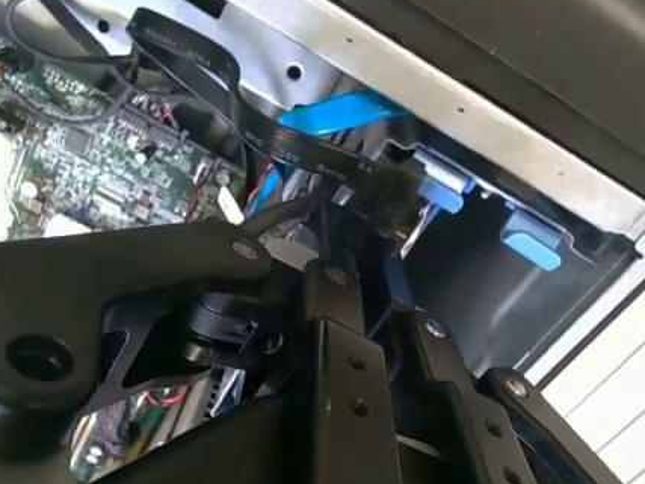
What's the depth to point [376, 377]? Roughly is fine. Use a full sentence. The z-distance from the camera to point [376, 377] is 9 centimetres.
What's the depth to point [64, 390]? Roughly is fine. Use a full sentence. The z-distance from the camera to point [64, 390] is 7 centimetres.
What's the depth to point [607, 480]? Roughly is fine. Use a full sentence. The z-distance from the camera to point [607, 480] is 10 centimetres.
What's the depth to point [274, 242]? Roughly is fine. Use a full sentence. The z-distance from the camera to point [274, 242] is 13 centimetres.
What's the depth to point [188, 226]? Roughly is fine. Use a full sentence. The z-distance from the camera to point [188, 226] is 11 centimetres.
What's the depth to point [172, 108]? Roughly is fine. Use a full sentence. The z-distance from the camera to point [172, 108] is 30 centimetres.
